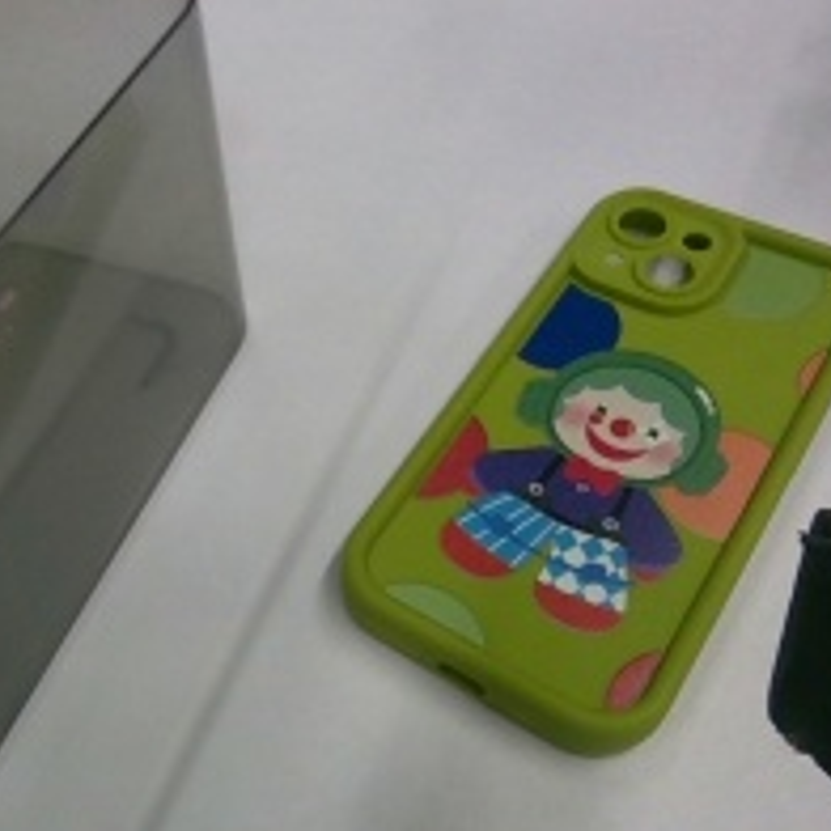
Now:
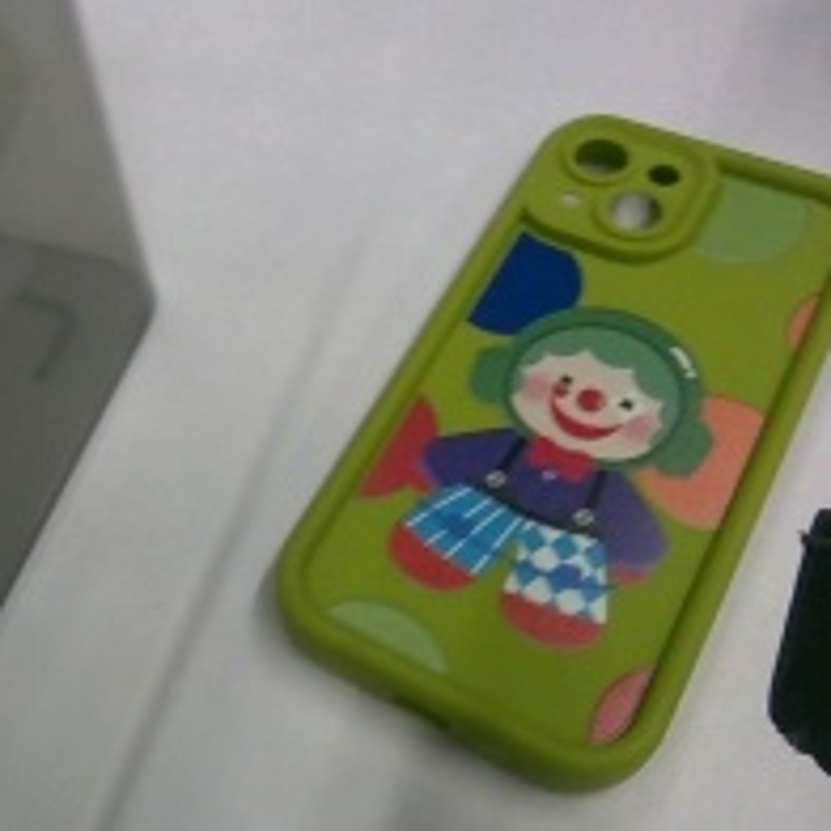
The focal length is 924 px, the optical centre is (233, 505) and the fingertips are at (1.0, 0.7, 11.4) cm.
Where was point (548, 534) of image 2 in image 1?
[578, 537]
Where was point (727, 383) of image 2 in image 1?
[742, 420]
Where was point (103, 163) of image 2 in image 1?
[211, 207]
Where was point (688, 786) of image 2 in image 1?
[693, 755]
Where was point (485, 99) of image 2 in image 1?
[544, 169]
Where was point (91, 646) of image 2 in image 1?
[175, 617]
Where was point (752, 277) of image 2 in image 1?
[770, 332]
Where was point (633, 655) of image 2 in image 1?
[648, 640]
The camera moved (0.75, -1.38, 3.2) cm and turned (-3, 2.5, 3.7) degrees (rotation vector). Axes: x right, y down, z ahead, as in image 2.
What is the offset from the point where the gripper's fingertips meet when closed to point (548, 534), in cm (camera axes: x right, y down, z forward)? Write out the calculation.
Same point in image 1: (578, 537)
Lens distortion: small
With the camera's turn undone = (578, 537) rotated by (3, -2.5, -3.7) degrees = (533, 468)
Disparity in y = 468 − 534 = -66 px
Pixels from centre = 468 − 505 = -37 px
Depth = (focal length × move down − pixels from centre × move ahead) / disparity = (924 × (-1.38) − (-37) × 3.2) / (-66) = (-1275.12 − (-118.4)) / (-66) = -1156.72 / (-66) = 17.5 cm
Right of the camera = (x − centre x) × depth / focal length = (548 − 233) × 17.5 / 924 = 6.0 cm
Down from the camera = (y − centre y) × depth / focal length = (534 − 505) × 17.5 / 924 = 0.5 cm
From the fingertips = (right, down, depth) − fingertips = (6.0, 0.5, 17.5) − (1.0, 0.7, 11.4) = (5.0, -0.2, 6.1) cm
Would the fingertips close on that exact spot? no
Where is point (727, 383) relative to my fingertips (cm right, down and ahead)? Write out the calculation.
Same point in image 1: (742, 420)
Lens distortion: small
With the camera's turn undone = (742, 420) rotated by (3, -2.5, -3.7) degrees = (686, 342)
Disparity in x = 686 − 727 = -41 px
Pixels from centre = 686 − 233 = 453 px
Depth = (focal length × move right − pixels from centre × move ahead) / disparity = (924 × 0.75 − 453 × 3.2) / (-41) = (693 − 1449.6) / (-41) = -756.6 / (-41) = 18.5 cm
Right of the camera = (x − centre x) × depth / focal length = (727 − 233) × 18.5 / 924 = 9.9 cm
Down from the camera = (y − centre y) × depth / focal length = (383 − 505) × 18.5 / 924 = -2.4 cm
From the fingertips = (right, down, depth) − fingertips = (9.9, -2.4, 18.5) − (1.0, 0.7, 11.4) = (8.9, -3.1, 7.1) cm
Would the fingertips close on that exact spot? no
